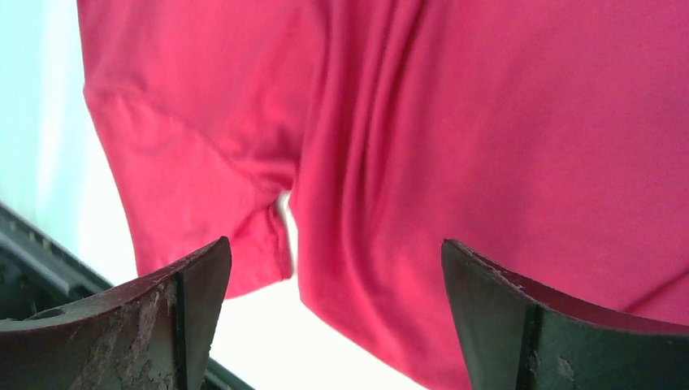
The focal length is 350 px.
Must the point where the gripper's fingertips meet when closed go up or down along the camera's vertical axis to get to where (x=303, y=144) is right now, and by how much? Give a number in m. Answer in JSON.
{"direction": "up", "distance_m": 0.053}

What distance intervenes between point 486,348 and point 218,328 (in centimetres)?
23.9

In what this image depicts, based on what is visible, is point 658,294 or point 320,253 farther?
point 320,253

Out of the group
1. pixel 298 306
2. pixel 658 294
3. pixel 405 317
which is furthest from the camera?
pixel 298 306

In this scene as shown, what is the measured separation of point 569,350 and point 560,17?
15.8 centimetres

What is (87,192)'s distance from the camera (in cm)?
33.1

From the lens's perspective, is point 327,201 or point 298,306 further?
point 298,306

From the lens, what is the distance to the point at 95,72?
0.986ft

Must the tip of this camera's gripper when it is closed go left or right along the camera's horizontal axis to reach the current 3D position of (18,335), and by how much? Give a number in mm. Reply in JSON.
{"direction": "left", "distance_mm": 44}

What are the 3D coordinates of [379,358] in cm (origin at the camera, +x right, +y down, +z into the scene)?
(2.2, 10.3, 22.3)

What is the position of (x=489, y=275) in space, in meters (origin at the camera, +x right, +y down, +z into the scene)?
(0.042, 0.023, 0.102)

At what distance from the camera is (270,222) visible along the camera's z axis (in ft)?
0.802

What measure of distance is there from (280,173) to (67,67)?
0.248m

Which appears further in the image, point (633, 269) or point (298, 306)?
point (298, 306)

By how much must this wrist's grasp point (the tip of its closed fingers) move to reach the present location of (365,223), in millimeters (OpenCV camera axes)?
(16, -5, 66)

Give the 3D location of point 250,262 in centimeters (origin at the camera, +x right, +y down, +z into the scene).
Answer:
(-6.9, 4.7, 25.8)

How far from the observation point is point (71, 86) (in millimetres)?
318

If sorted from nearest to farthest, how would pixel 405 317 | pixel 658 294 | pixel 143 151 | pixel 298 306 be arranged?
pixel 658 294 < pixel 405 317 < pixel 298 306 < pixel 143 151

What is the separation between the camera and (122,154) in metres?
0.301

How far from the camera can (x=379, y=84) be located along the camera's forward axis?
0.640 feet

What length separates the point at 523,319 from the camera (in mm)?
83

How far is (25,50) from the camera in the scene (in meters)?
0.339

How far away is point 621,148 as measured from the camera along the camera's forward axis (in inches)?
6.24

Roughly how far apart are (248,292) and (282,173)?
0.098 meters

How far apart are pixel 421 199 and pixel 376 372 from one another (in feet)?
0.391

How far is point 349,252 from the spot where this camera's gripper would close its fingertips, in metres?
0.071

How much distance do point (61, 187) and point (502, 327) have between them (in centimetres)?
41.6
